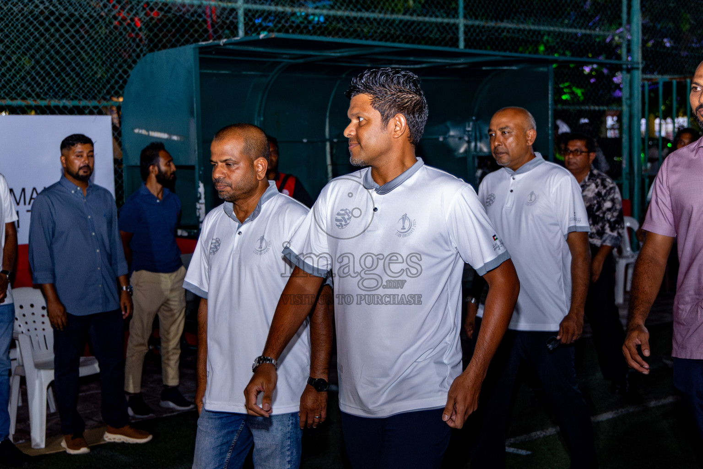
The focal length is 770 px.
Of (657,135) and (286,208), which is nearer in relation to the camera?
(286,208)

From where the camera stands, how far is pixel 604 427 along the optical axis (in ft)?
18.3

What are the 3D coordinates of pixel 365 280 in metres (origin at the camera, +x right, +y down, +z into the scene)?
(0.05, 0.17, 2.80)

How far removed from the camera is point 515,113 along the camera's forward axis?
452 cm

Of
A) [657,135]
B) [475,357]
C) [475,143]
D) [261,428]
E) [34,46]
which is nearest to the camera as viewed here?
[475,357]

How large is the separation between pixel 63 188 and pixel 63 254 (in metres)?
0.46

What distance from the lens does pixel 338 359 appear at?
292 cm

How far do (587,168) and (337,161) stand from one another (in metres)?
3.98

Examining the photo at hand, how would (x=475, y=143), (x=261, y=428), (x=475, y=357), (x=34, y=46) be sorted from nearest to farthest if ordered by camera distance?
(x=475, y=357) < (x=261, y=428) < (x=34, y=46) < (x=475, y=143)

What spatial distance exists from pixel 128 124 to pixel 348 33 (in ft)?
12.9

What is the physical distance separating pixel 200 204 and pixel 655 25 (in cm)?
991

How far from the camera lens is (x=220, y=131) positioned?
135 inches

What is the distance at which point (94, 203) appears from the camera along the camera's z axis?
5438 millimetres

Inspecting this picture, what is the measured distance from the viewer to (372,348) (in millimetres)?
2754

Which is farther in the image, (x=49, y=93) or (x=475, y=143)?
(x=475, y=143)

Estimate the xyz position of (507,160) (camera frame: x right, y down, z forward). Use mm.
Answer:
(913, -429, 4500)

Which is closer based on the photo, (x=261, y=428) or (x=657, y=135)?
(x=261, y=428)

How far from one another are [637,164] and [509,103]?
2900mm

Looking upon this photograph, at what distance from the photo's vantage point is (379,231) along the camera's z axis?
2.76 m

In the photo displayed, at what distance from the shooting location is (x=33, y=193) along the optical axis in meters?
6.75

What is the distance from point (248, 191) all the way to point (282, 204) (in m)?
0.16

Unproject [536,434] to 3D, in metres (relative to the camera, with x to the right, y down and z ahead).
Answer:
(1.31, 1.42, 5.45)

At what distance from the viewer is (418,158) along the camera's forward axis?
296cm
